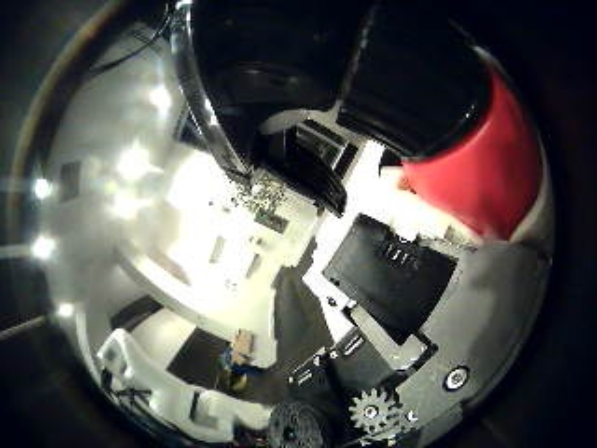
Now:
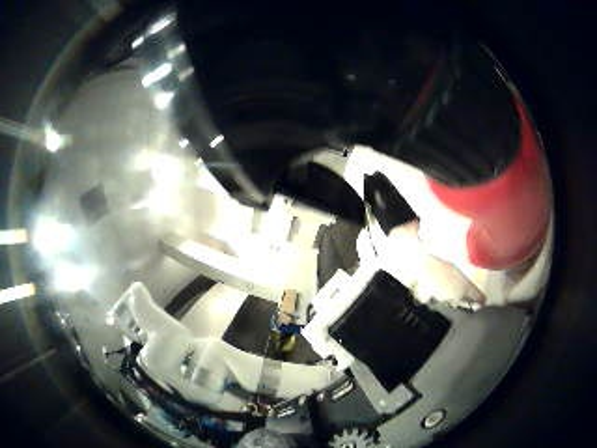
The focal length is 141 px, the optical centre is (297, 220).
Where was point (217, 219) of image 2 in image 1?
[176, 241]
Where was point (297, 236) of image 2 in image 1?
[256, 274]
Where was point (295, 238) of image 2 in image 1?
[254, 275]
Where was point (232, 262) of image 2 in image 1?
[184, 290]
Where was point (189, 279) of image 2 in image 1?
[134, 297]
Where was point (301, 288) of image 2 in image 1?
[256, 329]
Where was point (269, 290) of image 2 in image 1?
[223, 326]
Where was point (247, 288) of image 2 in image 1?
[198, 321]
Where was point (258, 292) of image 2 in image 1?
[210, 327]
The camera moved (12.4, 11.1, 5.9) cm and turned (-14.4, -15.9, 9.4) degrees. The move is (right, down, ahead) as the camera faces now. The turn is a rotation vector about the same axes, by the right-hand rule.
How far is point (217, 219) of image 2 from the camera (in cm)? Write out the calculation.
Match in image 1: (176, 241)
Lens distortion: too large to triangulate
Estimated depth ≈ 325.7 cm
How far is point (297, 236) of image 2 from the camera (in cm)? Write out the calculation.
Match in image 1: (256, 274)
Lens distortion: small
Corrected for the turn = (256, 274) rotated by (14.4, 15.9, -9.4) degrees = (303, 237)
Shift in x = 303 - 297 = 6 px, too small to triangulate
Estimated depth ≈ 341.1 cm
